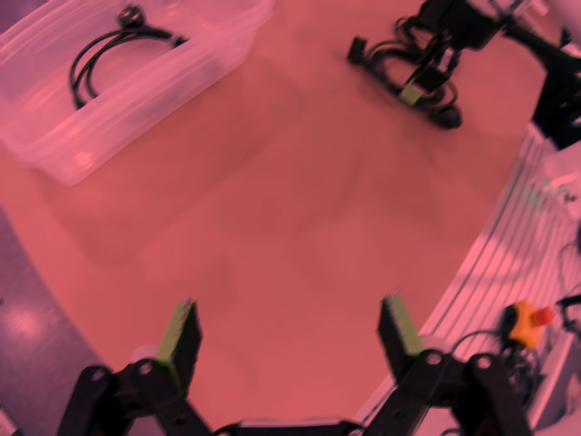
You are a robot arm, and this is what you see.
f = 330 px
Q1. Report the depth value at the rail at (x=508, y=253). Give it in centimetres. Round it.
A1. about 62 centimetres

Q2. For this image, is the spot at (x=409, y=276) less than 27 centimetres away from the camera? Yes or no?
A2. no

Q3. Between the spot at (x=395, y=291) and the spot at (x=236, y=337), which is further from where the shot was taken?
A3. the spot at (x=395, y=291)

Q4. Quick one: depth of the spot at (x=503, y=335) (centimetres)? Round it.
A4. about 54 centimetres

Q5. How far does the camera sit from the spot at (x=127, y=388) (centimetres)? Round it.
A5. about 9 centimetres

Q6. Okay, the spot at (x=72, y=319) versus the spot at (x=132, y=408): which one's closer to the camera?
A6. the spot at (x=132, y=408)

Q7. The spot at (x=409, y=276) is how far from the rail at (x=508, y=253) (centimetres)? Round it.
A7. about 42 centimetres

